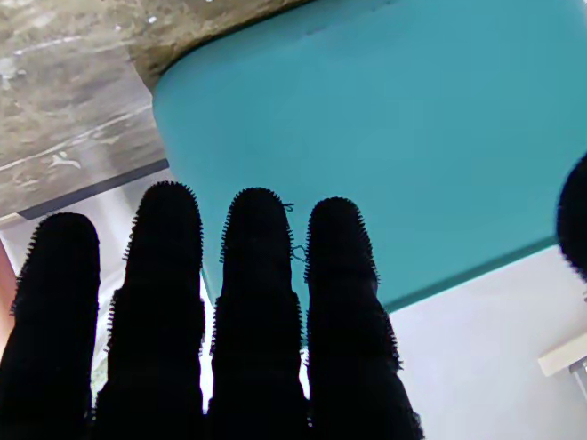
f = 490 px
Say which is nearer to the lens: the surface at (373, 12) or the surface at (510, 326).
surface at (373, 12)
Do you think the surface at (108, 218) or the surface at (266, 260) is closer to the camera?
surface at (266, 260)
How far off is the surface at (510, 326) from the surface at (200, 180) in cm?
58.4
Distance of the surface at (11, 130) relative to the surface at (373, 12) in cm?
18.7
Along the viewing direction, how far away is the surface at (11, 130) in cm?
23.4
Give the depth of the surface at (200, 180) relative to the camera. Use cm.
23.3
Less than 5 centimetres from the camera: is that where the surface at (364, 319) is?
No
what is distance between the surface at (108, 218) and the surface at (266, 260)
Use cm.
49.2
